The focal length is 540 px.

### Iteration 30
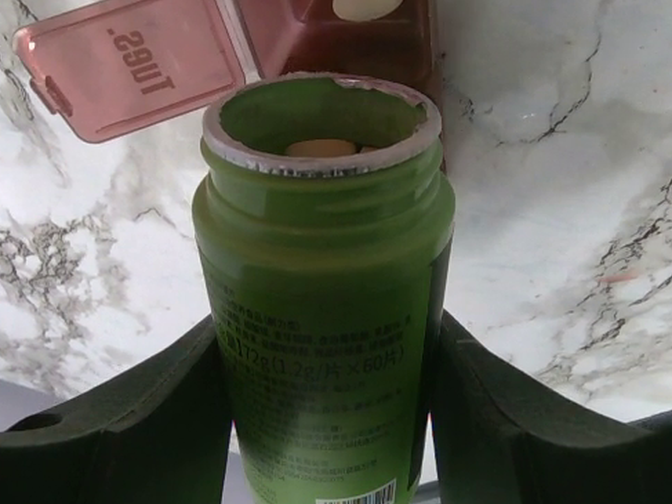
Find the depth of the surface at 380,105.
It's about 10.5 cm away.


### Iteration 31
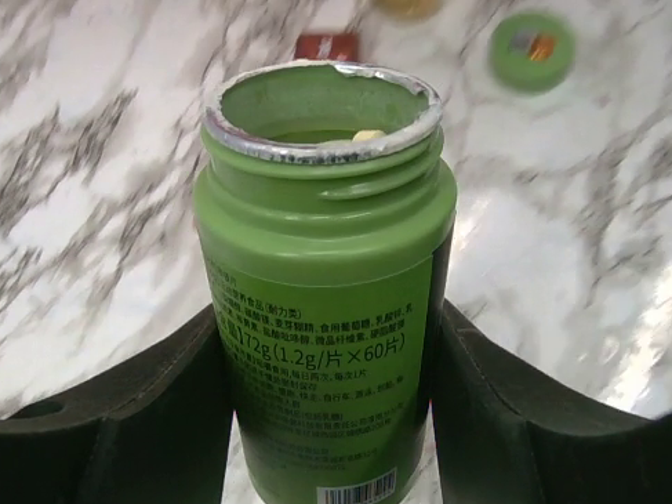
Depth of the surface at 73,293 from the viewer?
32.8 cm, roughly.

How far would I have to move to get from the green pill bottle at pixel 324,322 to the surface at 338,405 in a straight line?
That's roughly 2.2 cm.

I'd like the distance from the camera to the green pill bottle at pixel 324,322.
The depth is 9.3 cm.

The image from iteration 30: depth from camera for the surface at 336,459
Maybe 11.4 cm.


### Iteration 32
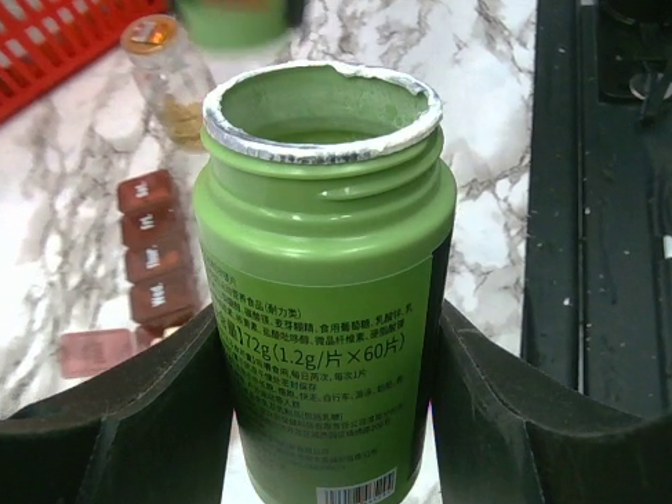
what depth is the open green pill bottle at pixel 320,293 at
I'd say 8.9 cm.

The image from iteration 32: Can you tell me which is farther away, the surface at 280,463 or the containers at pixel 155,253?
That would be the containers at pixel 155,253.

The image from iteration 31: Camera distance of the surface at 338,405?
10.5 cm.


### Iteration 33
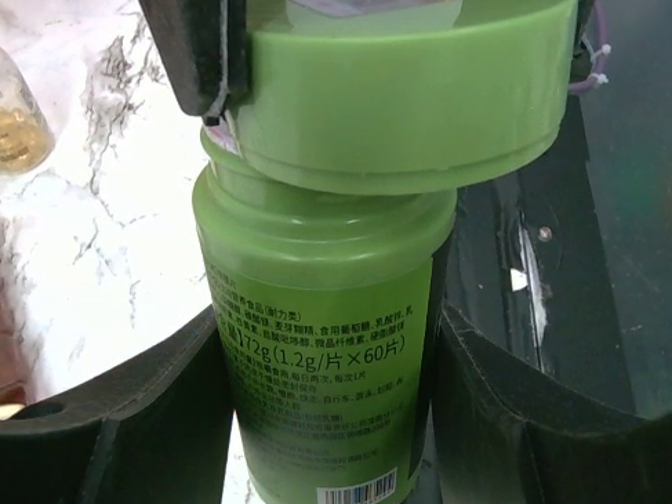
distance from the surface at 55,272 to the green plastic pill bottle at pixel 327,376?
About 28.1 cm, straight-line.

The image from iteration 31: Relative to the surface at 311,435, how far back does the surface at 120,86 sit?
My estimate is 26.5 cm.

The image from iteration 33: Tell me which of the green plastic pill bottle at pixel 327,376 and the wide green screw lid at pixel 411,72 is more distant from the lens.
The green plastic pill bottle lies farther out.

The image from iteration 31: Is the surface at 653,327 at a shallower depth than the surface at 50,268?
yes

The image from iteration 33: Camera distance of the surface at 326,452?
Roughly 11.2 cm.

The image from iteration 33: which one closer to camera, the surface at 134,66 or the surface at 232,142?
Pretty sure it's the surface at 232,142.

